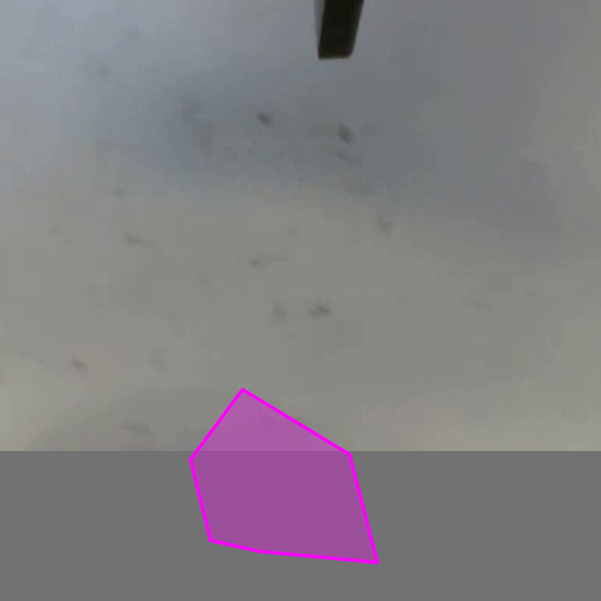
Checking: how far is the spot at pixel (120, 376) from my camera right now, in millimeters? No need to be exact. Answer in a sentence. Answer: The camera sees the spot at pixel (120, 376) at a depth of 364 millimetres.
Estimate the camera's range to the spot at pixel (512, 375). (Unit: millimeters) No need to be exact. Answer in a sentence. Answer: The z-distance from the camera to the spot at pixel (512, 375) is 368 millimetres.
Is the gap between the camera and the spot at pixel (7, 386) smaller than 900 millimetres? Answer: Yes.
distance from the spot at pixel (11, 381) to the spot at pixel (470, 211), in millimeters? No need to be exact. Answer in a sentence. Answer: Measured in 3D, the distance from the spot at pixel (11, 381) to the spot at pixel (470, 211) is 185 millimetres.
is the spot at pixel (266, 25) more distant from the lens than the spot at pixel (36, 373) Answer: No.
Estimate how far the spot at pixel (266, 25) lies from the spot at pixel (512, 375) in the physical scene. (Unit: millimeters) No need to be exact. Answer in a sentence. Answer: The segment joining the spot at pixel (512, 375) and the spot at pixel (266, 25) has a length of 165 millimetres.
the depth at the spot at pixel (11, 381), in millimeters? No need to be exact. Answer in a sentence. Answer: The spot at pixel (11, 381) lies at roughly 363 millimetres from the camera.
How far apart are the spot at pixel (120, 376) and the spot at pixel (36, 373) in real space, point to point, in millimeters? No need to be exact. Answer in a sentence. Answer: The spot at pixel (36, 373) lies at a distance from the spot at pixel (120, 376) of about 32 millimetres.
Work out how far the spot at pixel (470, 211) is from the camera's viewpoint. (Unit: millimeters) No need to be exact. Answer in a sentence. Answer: Looking through the camera, the spot at pixel (470, 211) is about 342 millimetres away.
